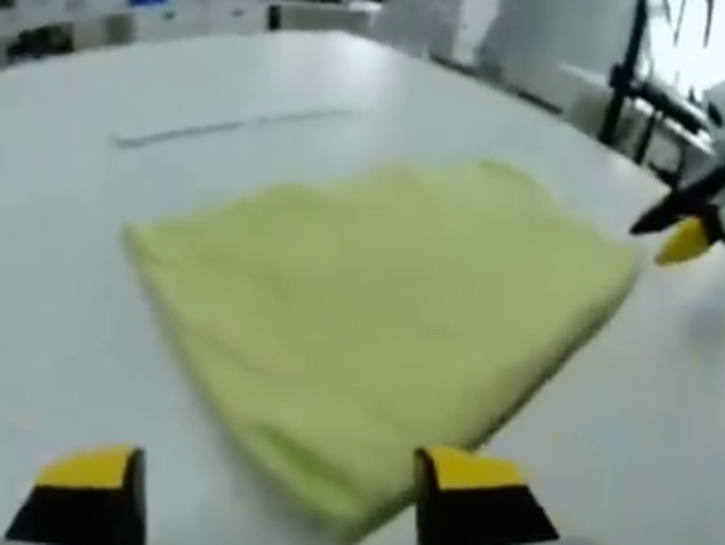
farther target (the spot at (553, 145), the spot at (479, 193)) ... spot at (553, 145)
the spot at (177, 493) distance from viewpoint (cm) ... 13
sensor-to-spot at (493, 103) distance (cm) ... 69
